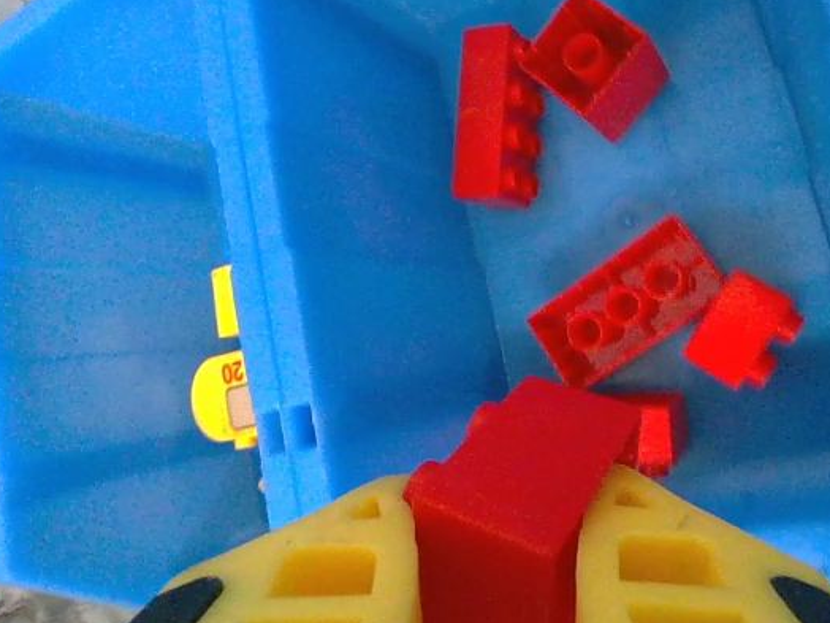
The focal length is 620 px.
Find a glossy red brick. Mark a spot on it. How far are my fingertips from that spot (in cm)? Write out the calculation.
Where the fingertips would meet: pixel (495, 509), depth ≈ 9.3 cm
Glossy red brick: pixel (510, 566), depth ≈ 7.1 cm
Ahead = object depth - fingertip depth = 7.1 - 9.3 = -2.2 cm
Right of the fingertips ≈ 0.2 cm
Down from the fingertips ≈ -0.2 cm
Distance = √(ahead² + right² + down²) = √((-2.2)² + 0.2² + (-0.2)²) = 2.2 cm
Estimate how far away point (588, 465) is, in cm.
8.3
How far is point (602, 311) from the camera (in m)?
0.22
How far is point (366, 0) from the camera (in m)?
0.23
